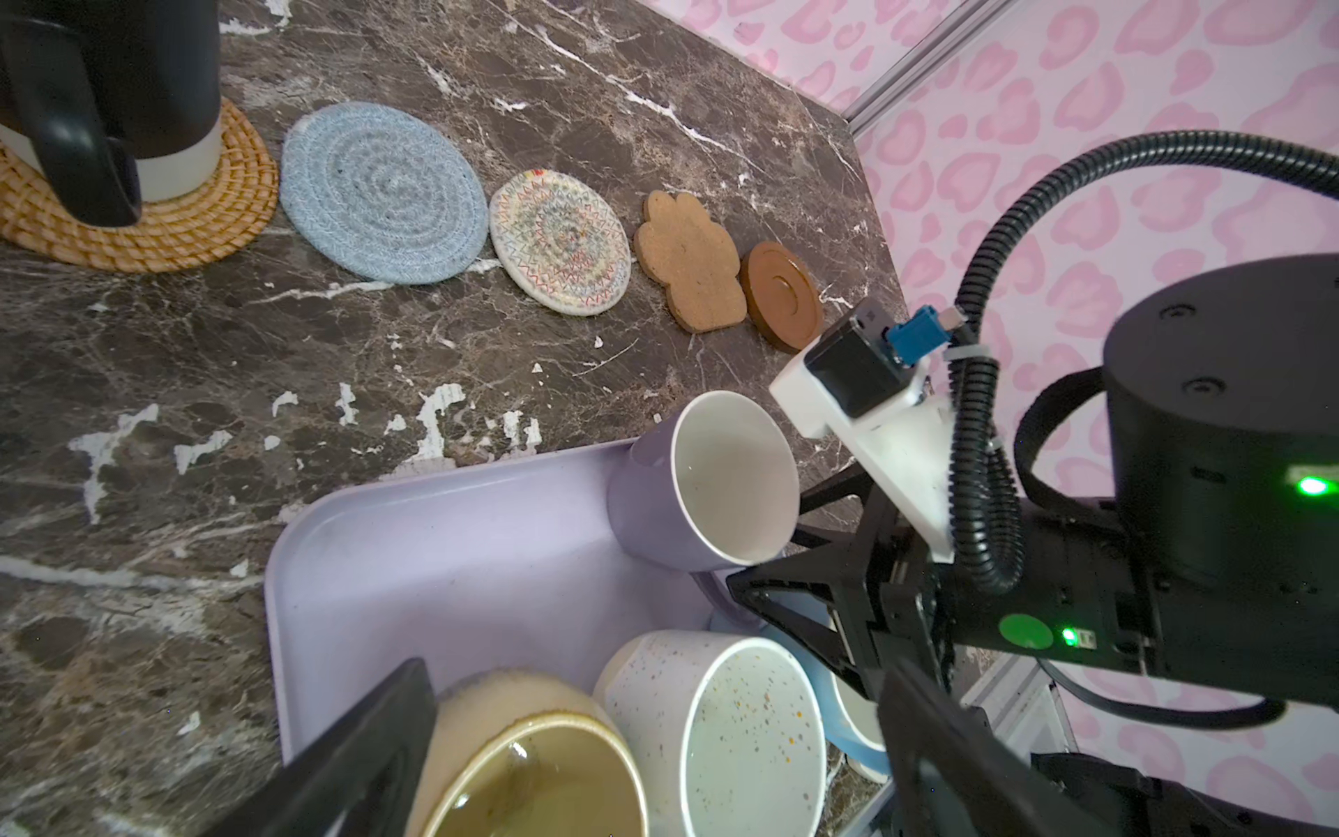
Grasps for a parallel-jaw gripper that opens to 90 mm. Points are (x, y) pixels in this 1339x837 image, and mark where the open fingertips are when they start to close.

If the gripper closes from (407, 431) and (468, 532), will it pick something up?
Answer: Yes

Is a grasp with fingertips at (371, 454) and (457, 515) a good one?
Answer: No

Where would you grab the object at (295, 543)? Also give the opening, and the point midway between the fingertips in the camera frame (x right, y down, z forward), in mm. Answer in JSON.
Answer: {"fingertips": [[402, 452], [449, 513]], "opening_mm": 37, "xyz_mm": [-114, 31, 238]}

